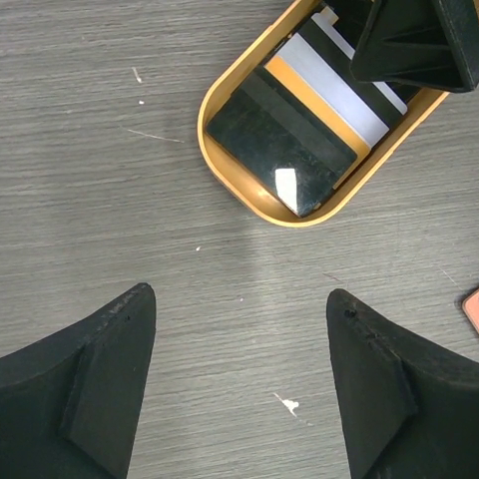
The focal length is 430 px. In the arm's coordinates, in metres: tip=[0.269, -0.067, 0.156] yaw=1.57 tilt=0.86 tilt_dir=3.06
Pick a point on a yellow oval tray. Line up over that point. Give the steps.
Yellow oval tray: pixel (230, 172)
Spot straight below the gripper: (222, 264)
Offset right in the image ≈ 0.004 m
Offset up in the image ≈ 0.060 m
Image right, in the arm's axes = (cos(yaw), sin(yaw)) = (cos(1.57), sin(1.57)) = (0.001, 1.000)
Image up, in the arm's axes = (-sin(yaw), cos(yaw)) = (-1.000, 0.001)
Move = offset right * image right + offset up * image up = 0.004 * (0.001, 1.000) + 0.060 * (-1.000, 0.001) = (-0.060, 0.004) m
New position = tip + move = (0.269, -0.067) + (-0.060, 0.004) = (0.209, -0.063) m
Length of the move = sqrt((-0.060)^2 + 0.004^2) = 0.060 m
Lined up before moving (within 0.02 m)? 0.060 >= 0.02, so no
